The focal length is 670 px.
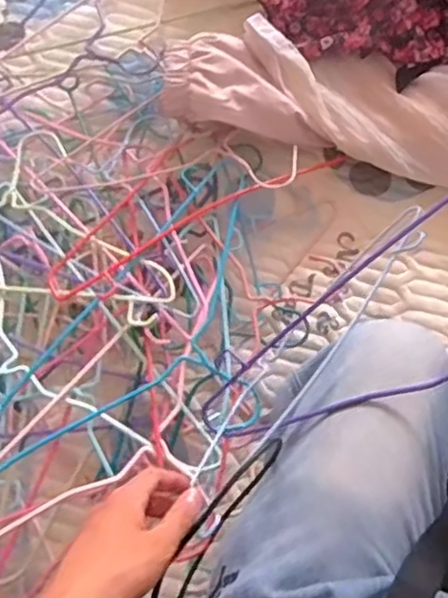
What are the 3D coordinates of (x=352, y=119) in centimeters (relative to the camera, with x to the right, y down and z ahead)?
(14.7, -20.4, 73.0)

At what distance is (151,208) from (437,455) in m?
0.406

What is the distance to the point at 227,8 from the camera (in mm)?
846

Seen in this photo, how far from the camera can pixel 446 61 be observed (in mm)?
719

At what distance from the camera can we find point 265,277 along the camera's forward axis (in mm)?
761

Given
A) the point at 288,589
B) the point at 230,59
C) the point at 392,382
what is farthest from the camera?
the point at 230,59

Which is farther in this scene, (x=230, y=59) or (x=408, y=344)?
(x=230, y=59)

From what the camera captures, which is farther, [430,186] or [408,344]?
[430,186]

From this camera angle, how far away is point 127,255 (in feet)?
2.366

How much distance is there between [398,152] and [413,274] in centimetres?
13.9

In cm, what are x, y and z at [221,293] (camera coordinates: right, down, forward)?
(-0.1, -0.7, 72.9)

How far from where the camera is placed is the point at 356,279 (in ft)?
2.445

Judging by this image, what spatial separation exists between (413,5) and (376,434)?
49.0 cm

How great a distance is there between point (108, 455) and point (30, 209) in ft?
0.898

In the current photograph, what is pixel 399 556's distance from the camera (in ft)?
1.735

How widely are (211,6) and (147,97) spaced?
0.511 feet

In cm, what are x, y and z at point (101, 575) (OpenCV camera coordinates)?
(-7.3, 17.0, 44.6)

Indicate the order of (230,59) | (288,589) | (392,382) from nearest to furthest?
(288,589) → (392,382) → (230,59)

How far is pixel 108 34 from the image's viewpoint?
2.778 feet

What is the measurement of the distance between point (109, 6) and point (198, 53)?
0.211 meters

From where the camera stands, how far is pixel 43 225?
0.753m

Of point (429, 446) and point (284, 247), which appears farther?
point (284, 247)

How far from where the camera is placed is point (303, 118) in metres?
0.728
